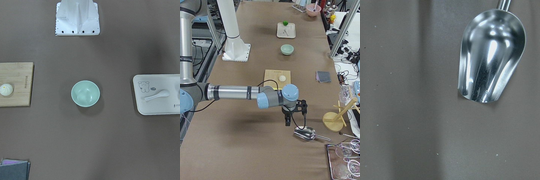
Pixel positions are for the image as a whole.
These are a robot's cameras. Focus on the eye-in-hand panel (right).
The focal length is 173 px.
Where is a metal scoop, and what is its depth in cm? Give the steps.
Pixel: (491, 56)
Opposite edges: (483, 102), (499, 8)
Span in the image = √((499 - 483)² + (102 - 8)²) = 95 px
Actual span ≈ 14.9 cm
Distance = focal length · actual span / span in the image = 173 · 14.9 / 95 = 27.1 cm
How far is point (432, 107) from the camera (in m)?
0.310
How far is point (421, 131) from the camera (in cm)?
30.9
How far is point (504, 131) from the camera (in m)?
0.303
